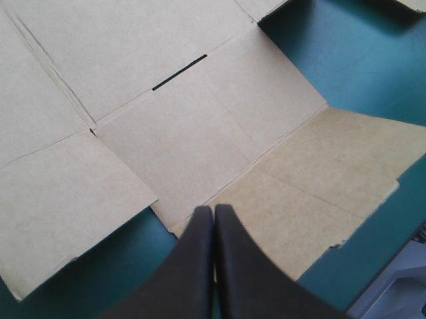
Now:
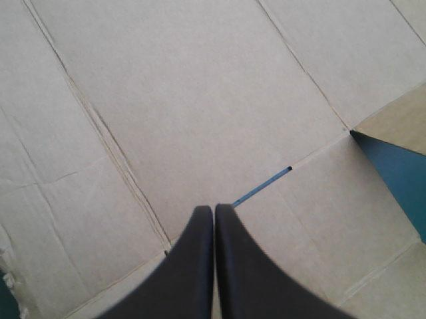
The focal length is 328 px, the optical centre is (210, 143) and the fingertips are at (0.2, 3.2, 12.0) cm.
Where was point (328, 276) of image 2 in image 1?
[246, 139]
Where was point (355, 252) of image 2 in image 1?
[269, 119]
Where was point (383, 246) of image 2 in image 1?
[295, 112]
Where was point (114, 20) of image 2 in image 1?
out of view
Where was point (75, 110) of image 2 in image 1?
out of view
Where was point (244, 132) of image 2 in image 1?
[161, 30]
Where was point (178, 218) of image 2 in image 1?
[101, 102]
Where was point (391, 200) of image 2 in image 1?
[299, 76]
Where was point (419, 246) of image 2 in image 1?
[328, 110]
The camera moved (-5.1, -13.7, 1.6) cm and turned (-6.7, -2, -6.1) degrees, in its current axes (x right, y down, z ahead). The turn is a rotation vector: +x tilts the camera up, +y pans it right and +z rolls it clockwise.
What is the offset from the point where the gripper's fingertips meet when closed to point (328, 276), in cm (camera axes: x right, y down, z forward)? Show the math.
In image 1: (246, 139)
Lens distortion: small
Without the rotation = (246, 139) rotated by (6.7, 2, 6.1) degrees = (260, 105)
Shift in y = 105 − 276 = -171 px
Pixels from centre = 105 − 143 = -38 px
Depth = (focal length × move down − pixels from centre × move ahead) / shift = (328 × (-13.7) − (-38) × 1.6) / (-171) = (-4493.6 − (-60.8)) / (-171) = -4432.8 / (-171) = 25.9 cm
Right of the camera ≈ 9.2 cm
Down from the camera ≈ 10.4 cm
Offset = (right, down, depth) − fingertips = (9.2, 10.4, 25.9) − (0.2, 3.2, 12.0) = (9.0, 7.2, 13.9) cm
Would the fingertips close on that exact spot? no
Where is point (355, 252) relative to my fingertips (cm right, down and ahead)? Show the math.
In image 1: (269, 119)
Lens distortion: small
Without the rotation = (269, 119) rotated by (6.7, 2, 6.1) degrees = (286, 87)
Shift in y = 87 − 252 = -165 px
Pixels from centre = 87 − 143 = -56 px
Depth = (focal length × move down − pixels from centre × move ahead) / shift = (328 × (-13.7) − (-56) × 1.6) / (-165) = (-4493.6 − (-89.6)) / (-165) = -4404 / (-165) = 26.7 cm
Right of the camera = (x − centre x) × depth / focal length = (355 − 210) × 26.7 / 328 = 11.8 cm
Down from the camera = (y − centre y) × depth / focal length = (252 − 143) × 26.7 / 328 = 8.9 cm
Offset = (right, down, depth) − fingertips = (11.8, 8.9, 26.7) − (0.2, 3.2, 12.0) = (11.6, 5.7, 14.7) cm
Would the fingertips close on that exact spot? no
